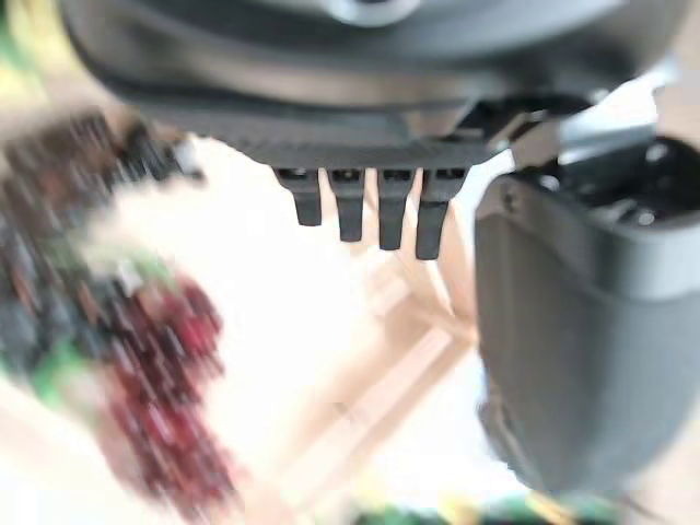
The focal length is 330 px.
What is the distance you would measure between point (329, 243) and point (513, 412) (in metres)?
0.302

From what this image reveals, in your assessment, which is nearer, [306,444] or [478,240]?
[478,240]

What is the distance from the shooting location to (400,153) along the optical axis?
70 mm

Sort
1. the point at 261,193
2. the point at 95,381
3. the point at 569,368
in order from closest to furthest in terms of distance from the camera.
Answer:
the point at 569,368
the point at 95,381
the point at 261,193

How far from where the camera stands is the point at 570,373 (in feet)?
0.204

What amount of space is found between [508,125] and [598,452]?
6.6cm

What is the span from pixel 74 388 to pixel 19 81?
195mm

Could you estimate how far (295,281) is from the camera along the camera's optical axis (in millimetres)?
357

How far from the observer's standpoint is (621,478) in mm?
71

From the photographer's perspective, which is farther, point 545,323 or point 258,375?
point 258,375

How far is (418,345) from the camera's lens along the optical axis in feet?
1.319

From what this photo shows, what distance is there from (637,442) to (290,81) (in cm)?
8.8

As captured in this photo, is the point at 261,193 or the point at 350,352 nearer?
the point at 261,193

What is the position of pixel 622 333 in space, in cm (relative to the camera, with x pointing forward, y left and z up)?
(5.2, -4.0, -0.9)

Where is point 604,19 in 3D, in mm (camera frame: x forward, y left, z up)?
(42, -30, 32)

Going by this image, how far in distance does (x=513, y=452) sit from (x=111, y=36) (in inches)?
4.71

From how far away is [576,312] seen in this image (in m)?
0.056

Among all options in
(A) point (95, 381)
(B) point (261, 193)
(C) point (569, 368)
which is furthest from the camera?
(B) point (261, 193)

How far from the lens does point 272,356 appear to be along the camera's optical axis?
1.148 ft

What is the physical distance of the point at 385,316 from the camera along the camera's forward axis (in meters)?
0.393

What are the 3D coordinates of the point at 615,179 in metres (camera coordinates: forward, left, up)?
(0.058, -0.043, 0.016)

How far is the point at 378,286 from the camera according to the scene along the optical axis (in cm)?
38.2

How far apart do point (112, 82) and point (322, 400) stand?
1.217 ft
